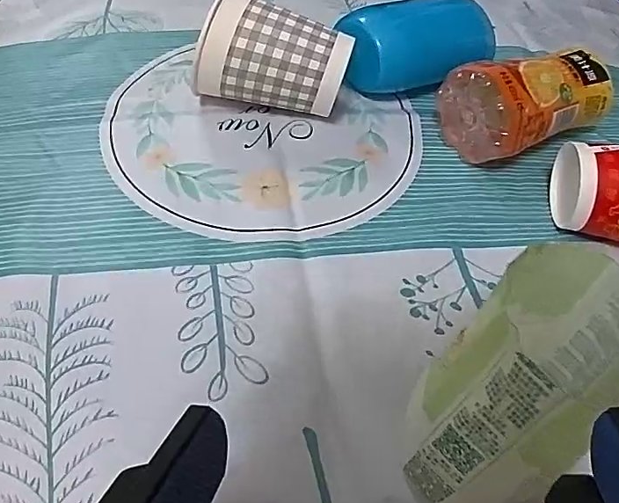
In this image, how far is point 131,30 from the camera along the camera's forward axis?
387mm

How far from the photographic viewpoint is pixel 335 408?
0.719 feet

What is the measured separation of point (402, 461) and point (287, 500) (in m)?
0.050

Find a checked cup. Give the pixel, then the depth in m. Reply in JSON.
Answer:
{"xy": [274, 62], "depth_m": 0.293}

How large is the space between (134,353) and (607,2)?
2.336 feet

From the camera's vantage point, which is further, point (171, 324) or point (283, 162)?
point (283, 162)

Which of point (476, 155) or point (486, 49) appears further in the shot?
point (486, 49)

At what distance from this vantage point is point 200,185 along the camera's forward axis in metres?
0.290

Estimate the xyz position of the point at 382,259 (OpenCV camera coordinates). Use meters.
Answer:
(0.037, 0.004, 0.272)

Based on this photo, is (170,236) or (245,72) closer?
(170,236)

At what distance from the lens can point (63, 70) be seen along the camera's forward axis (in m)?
0.347

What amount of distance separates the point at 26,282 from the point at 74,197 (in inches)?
2.27

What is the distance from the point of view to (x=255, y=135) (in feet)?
1.043

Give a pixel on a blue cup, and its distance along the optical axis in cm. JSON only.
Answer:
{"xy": [419, 40], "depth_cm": 33.0}

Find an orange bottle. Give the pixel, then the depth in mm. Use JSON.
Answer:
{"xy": [524, 103], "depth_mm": 288}

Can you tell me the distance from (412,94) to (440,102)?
0.045 metres

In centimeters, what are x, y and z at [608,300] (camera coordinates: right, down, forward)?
(8.1, 1.3, 13.1)

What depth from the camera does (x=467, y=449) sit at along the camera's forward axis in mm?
158

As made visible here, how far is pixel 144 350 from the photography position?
0.227 metres

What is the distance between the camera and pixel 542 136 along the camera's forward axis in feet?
1.032
